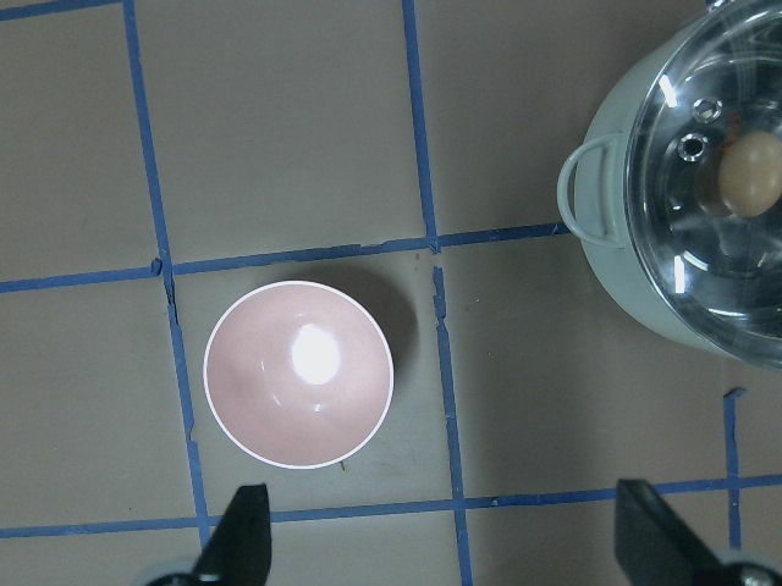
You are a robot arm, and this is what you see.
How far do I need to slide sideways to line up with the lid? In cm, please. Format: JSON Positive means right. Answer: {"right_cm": 21.6}
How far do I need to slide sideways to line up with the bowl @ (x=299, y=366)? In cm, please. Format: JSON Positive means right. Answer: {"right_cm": -9.7}
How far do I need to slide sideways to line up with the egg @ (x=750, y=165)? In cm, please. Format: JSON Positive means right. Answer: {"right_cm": 23.4}
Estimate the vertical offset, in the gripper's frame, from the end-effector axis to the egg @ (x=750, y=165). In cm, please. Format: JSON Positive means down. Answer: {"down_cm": -12.2}
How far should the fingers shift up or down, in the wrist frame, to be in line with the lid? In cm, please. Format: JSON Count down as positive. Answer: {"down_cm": -13.4}
